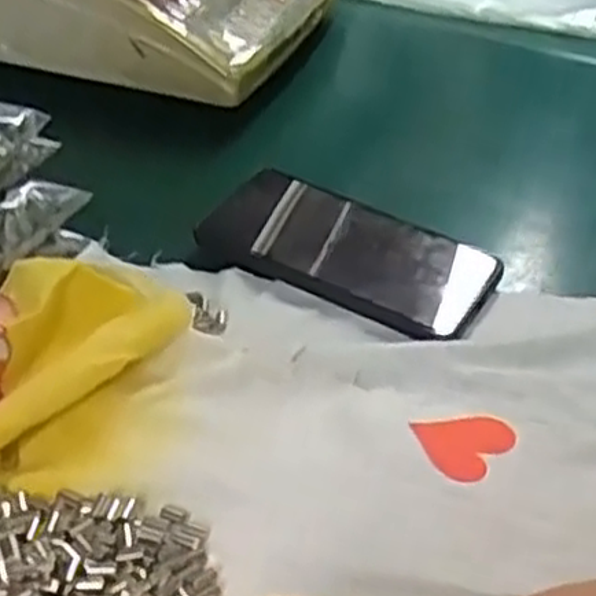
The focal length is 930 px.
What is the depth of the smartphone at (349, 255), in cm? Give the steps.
Edges: (215, 208), (486, 304)
Physical size across the line of sight ≈ 16.0 cm
Apparent size = √((486 − 215)² + (304 − 208)²) = 288 px
Depth = focal length × physical size / apparent size = 930 × 16.0 / 288 = 51.7 cm
